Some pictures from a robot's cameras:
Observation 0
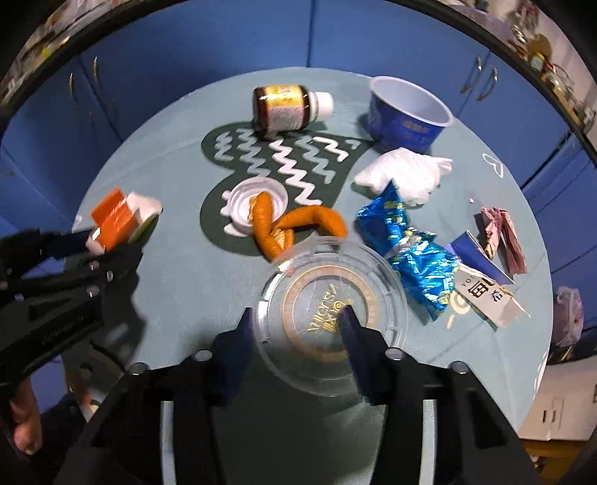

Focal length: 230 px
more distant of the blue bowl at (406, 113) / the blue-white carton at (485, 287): blue bowl
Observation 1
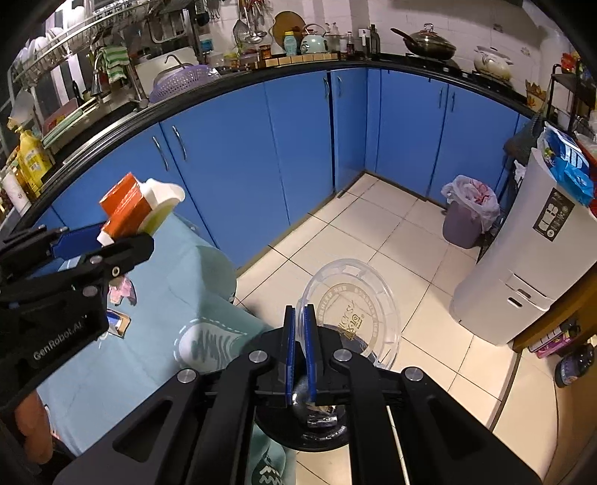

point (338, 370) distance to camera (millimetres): 73
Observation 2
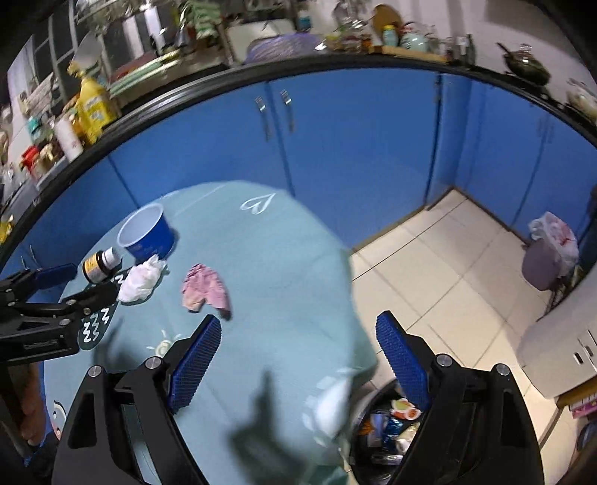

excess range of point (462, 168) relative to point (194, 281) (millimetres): 804
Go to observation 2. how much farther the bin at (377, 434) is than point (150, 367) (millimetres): 292
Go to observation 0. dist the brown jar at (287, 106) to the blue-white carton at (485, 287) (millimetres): 205
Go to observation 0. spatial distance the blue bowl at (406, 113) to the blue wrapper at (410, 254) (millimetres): 114
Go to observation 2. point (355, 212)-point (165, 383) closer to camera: point (165, 383)
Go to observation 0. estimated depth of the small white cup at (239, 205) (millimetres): 151
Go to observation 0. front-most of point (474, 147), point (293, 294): point (293, 294)
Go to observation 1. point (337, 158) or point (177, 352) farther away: point (337, 158)
